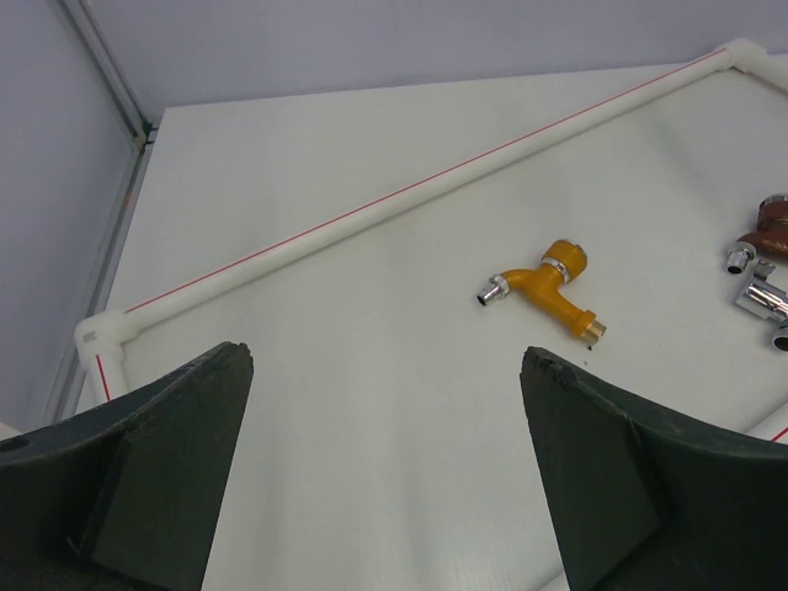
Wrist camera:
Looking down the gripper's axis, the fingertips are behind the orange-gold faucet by 23.2 centimetres.
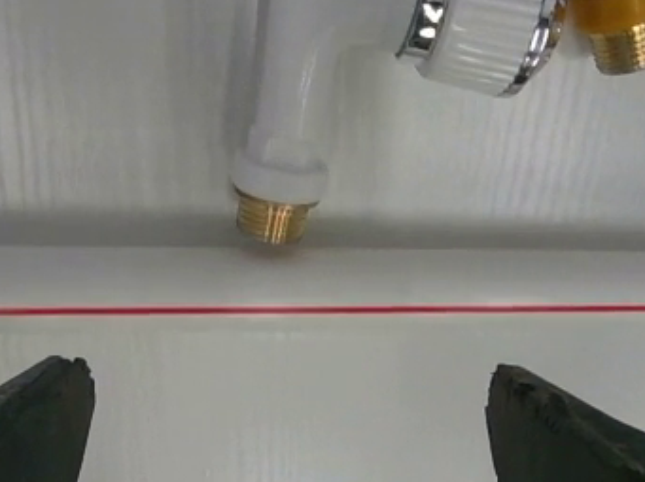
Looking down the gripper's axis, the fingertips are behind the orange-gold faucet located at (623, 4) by 9.5 centimetres.
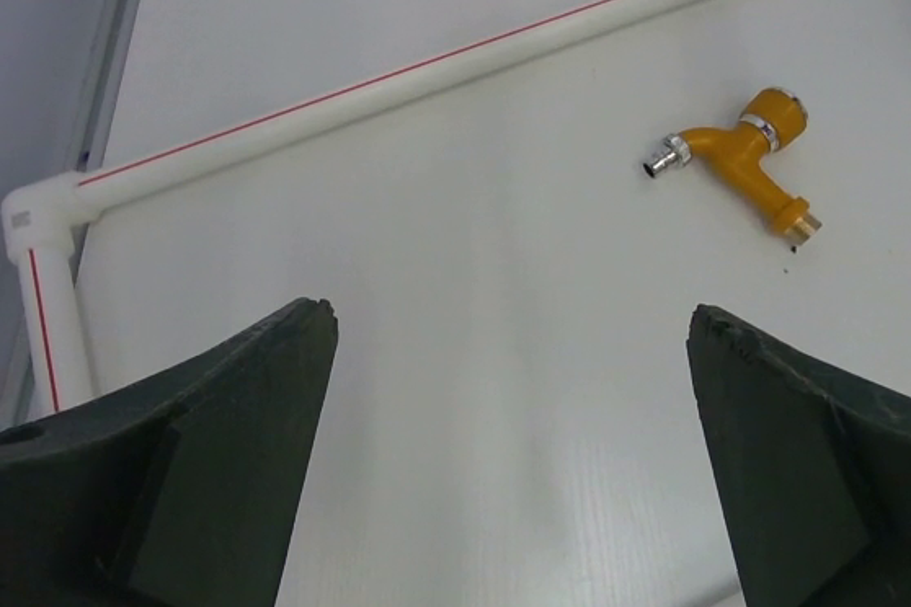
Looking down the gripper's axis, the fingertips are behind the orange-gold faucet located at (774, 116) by 24.2 centimetres.
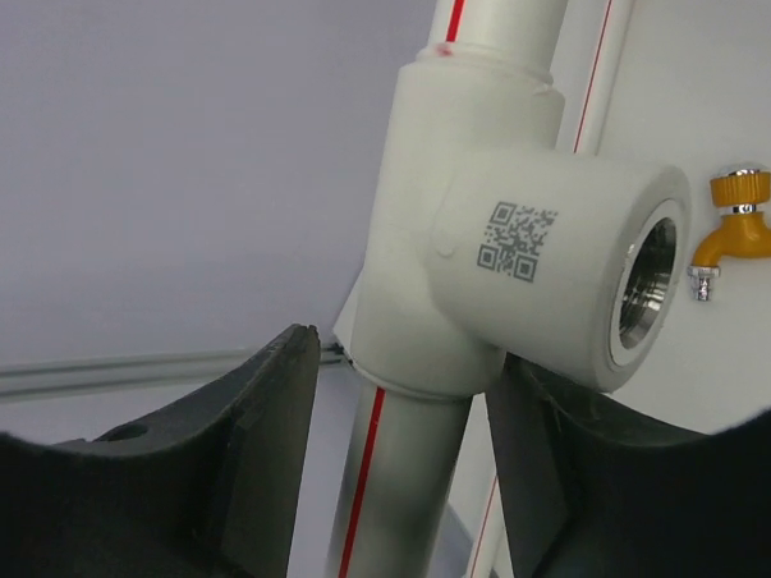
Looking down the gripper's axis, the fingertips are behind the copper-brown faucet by 17.7 centimetres.
